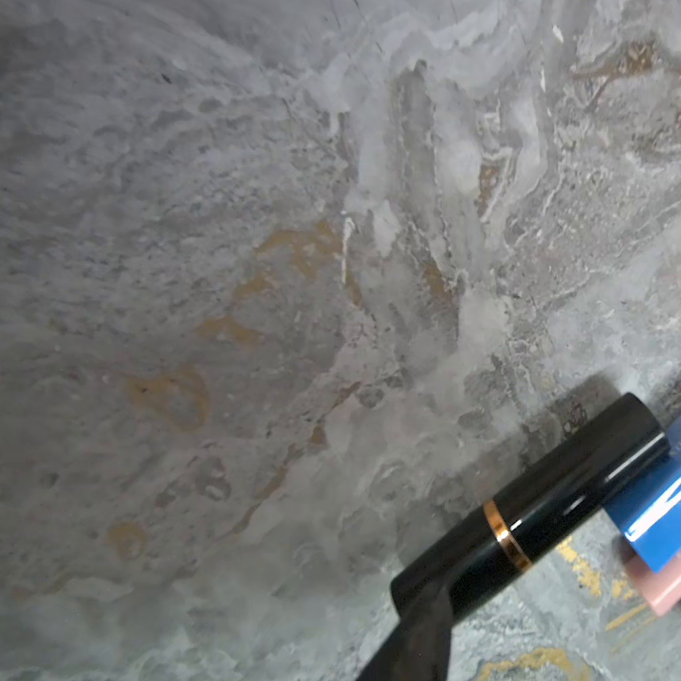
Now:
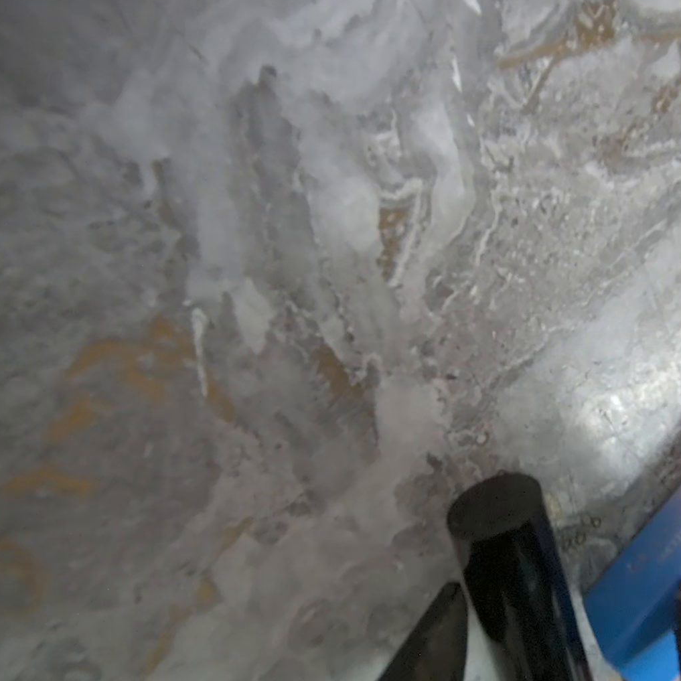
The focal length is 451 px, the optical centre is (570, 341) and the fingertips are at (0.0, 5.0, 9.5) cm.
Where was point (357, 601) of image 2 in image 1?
[425, 468]
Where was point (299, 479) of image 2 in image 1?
[398, 358]
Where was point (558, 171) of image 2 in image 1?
[606, 155]
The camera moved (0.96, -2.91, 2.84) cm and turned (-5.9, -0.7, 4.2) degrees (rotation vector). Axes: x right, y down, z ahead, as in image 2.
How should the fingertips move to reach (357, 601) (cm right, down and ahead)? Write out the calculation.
In image 1: (425, 468)
Lens distortion: small
Without the rotation = (425, 468) rotated by (5.9, 0.7, -4.2) degrees = (442, 428)
Parallax in y = 428 - 601 = -173 px
Pixels from centre = 428 - 341 = 87 px
Depth = (focal length * move down - pixels from centre * move ahead) / parallax = (451 * (-2.91) - 87 * 2.84) / (-173) = (-1312.41 - 247.08) / (-173) = -1559.49 / (-173) = 9.0 cm
Right of the camera: about -4.3 cm
Down from the camera: about 4.9 cm
Offset = (right, down, depth) - fingertips = (-4.3, 4.9, 9.0) - (0.0, 5.0, 9.5) = (-4.3, -0.1, -0.5) cm
Between the fingers? maybe
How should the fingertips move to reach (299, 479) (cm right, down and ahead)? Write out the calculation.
In image 1: (398, 358)
Lens distortion: small
Without the rotation = (398, 358) rotated by (5.9, 0.7, -4.2) degrees = (404, 324)
Parallax in y = 324 - 479 = -155 px
Pixels from centre = 324 - 341 = -17 px
Depth = (focal length * move down - pixels from centre * move ahead) / parallax = (451 * (-2.91) - (-17) * 2.84) / (-155) = (-1312.41 - (-48.28)) / (-155) = -1264.13 / (-155) = 8.2 cm
Right of the camera: about -4.9 cm
Down from the camera: about 2.3 cm
Offset = (right, down, depth) - fingertips = (-4.9, 2.3, 8.2) - (0.0, 5.0, 9.5) = (-4.9, -2.7, -1.3) cm
Between the fingers? no
